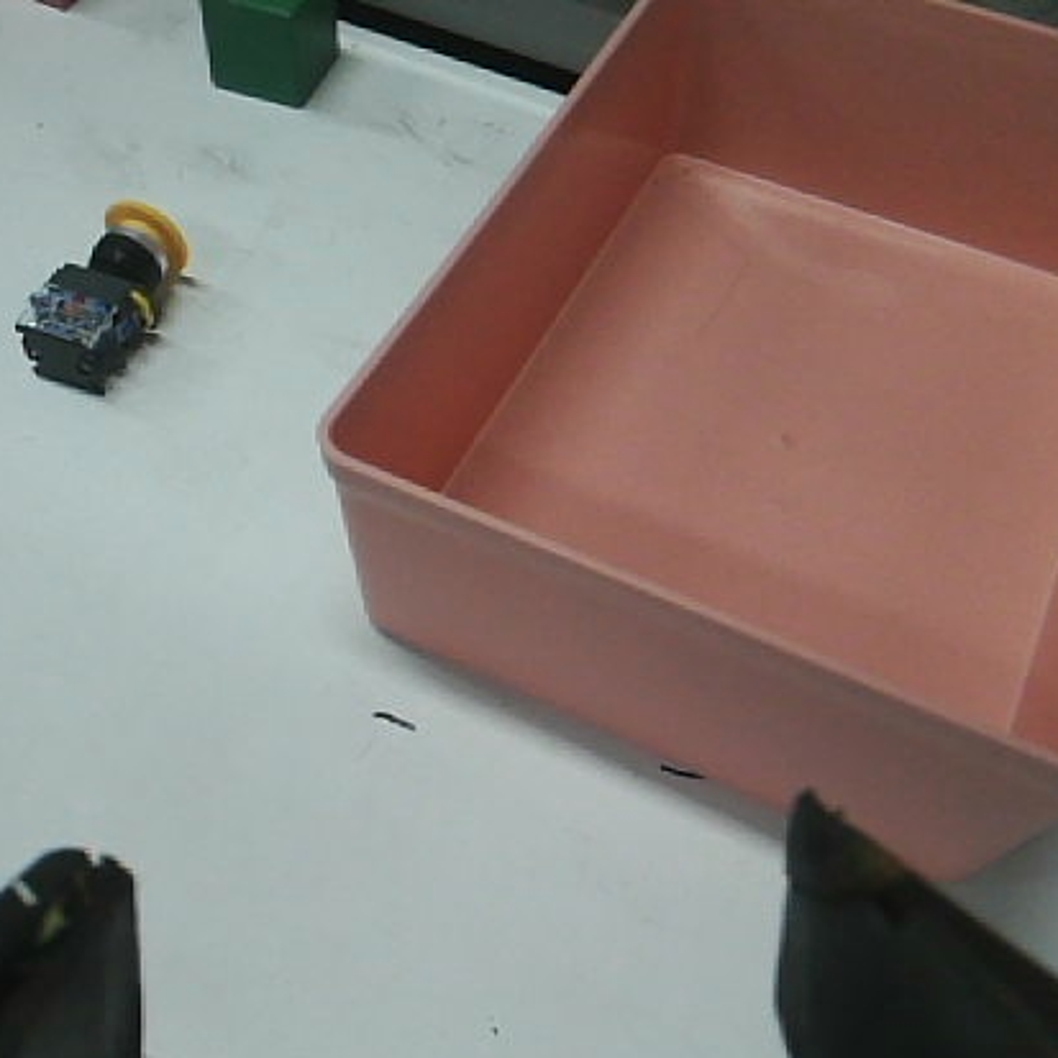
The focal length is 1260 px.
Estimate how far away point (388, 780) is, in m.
0.419
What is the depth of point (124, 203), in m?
0.528
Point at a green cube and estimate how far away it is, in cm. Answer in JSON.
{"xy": [270, 49], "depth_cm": 59.7}
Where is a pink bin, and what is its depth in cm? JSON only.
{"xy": [782, 441], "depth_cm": 49.8}
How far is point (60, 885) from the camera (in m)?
0.101
